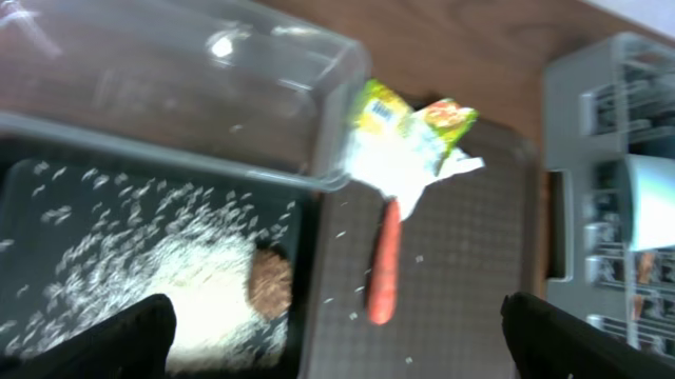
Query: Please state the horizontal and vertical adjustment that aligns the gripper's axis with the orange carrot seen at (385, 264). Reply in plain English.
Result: It's 4.8 centimeters to the right and 16.0 centimeters down.
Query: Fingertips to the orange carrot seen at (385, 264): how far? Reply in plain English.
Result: Estimated at 27.8 centimeters.
